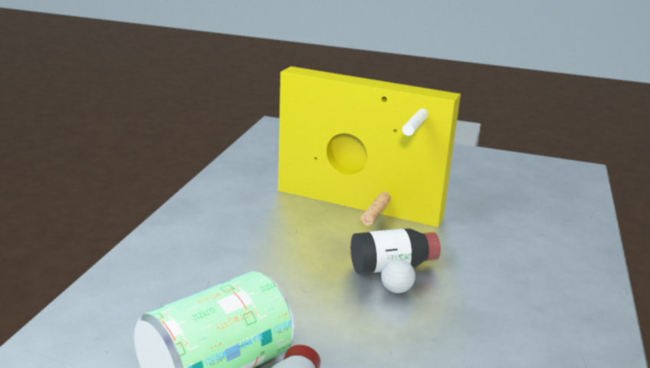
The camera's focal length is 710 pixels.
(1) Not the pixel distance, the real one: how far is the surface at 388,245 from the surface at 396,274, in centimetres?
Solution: 4 centimeters
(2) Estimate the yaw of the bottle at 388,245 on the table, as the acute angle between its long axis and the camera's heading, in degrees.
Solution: 73°
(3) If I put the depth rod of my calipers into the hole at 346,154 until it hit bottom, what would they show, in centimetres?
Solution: 2 centimeters
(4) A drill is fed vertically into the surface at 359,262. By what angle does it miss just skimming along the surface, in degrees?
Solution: 0°
